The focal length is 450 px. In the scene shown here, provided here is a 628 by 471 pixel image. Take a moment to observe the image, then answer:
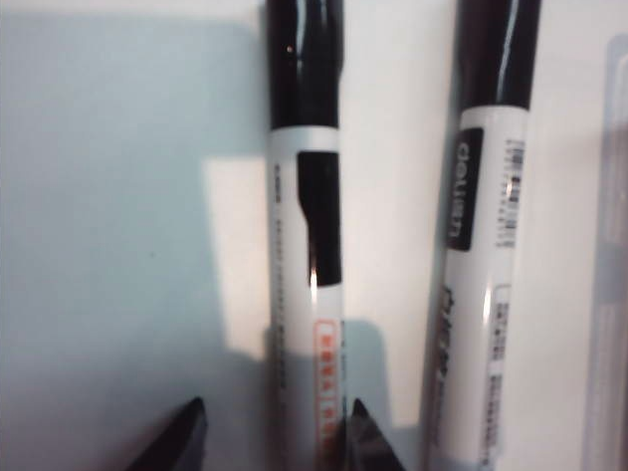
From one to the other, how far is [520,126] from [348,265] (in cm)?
4.9

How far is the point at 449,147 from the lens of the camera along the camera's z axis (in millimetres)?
111

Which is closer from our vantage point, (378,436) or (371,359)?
(378,436)

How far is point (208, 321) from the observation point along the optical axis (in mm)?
103

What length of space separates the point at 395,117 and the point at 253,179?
0.037m

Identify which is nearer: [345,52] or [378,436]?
[378,436]

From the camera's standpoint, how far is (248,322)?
10.4 cm

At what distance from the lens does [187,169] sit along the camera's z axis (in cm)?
9.9

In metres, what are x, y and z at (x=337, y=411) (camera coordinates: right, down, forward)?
(0.005, 0.037, 0.095)

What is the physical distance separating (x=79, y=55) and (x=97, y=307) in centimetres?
5.2

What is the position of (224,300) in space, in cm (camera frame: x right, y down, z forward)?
(-2.0, 1.5, 10.3)

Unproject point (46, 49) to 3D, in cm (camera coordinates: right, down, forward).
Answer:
(-5.4, -3.8, 9.2)

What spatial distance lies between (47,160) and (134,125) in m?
0.019

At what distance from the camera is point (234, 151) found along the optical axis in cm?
10.1

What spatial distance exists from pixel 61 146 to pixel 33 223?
17 millimetres

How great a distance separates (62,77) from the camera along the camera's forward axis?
3.67 inches

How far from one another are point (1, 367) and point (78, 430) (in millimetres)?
21

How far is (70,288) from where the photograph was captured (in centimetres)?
9.7

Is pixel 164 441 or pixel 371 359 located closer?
pixel 164 441

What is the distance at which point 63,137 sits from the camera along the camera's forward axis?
0.309 feet

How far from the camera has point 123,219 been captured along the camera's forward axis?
3.84 inches
